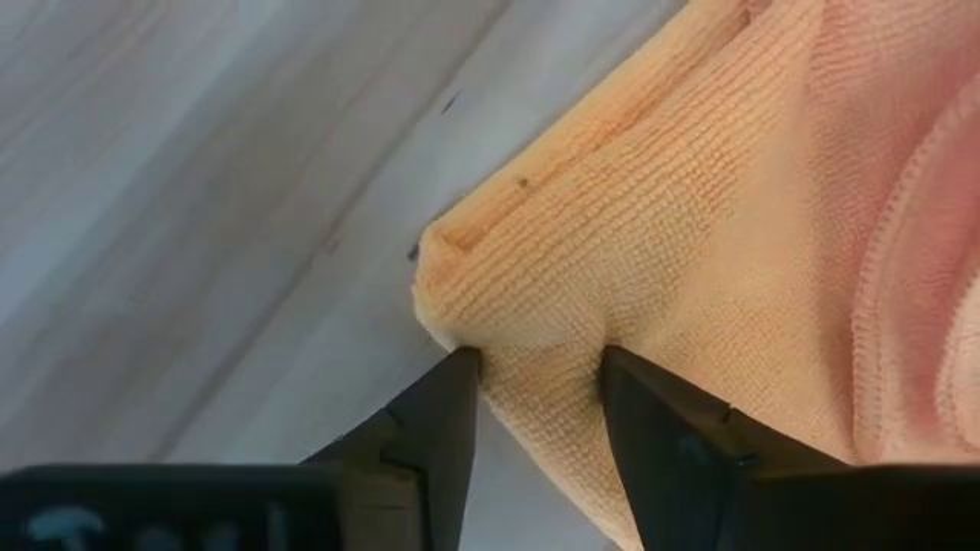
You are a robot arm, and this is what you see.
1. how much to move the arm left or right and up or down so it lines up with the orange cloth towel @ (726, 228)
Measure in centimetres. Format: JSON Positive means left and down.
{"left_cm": -4.2, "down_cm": -2.7}
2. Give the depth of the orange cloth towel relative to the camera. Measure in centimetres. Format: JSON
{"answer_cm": 11.2}
